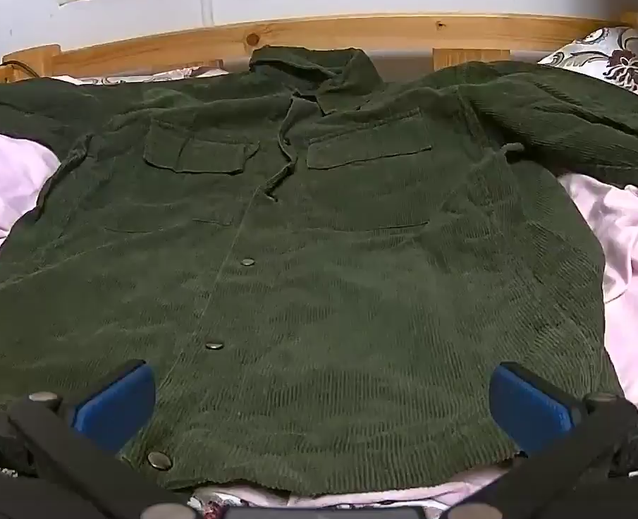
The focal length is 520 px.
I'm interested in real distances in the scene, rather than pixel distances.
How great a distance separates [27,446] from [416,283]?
1.015ft

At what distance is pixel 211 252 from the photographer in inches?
17.60

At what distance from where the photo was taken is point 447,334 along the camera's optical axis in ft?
0.958

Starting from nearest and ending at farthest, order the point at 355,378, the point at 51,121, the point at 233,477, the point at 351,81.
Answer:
the point at 233,477
the point at 355,378
the point at 51,121
the point at 351,81

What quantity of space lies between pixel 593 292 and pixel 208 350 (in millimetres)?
231

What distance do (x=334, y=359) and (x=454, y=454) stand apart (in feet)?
0.312

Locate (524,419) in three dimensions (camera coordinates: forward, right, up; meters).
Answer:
(0.103, 0.045, -0.035)

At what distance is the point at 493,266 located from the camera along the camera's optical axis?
351 mm

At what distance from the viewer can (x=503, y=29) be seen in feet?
2.291

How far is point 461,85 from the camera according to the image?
1.840 feet

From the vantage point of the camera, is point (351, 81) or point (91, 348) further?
point (351, 81)

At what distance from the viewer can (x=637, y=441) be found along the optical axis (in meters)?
0.073

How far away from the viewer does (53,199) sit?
0.517 m

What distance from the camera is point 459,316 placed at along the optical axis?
30.7cm

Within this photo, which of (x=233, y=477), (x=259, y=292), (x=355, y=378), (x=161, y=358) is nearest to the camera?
(x=233, y=477)

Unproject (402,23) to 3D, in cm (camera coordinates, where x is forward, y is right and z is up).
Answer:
(71.9, 12.7, 35.6)

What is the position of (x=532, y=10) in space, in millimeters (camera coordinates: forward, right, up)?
(737, 356, 412)

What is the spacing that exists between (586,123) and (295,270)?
0.988 ft

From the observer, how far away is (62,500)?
5.4 cm

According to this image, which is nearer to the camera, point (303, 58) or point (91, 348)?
point (91, 348)

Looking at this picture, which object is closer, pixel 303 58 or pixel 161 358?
pixel 161 358

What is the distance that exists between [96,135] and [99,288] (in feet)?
0.871

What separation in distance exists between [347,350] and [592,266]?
15.5 centimetres
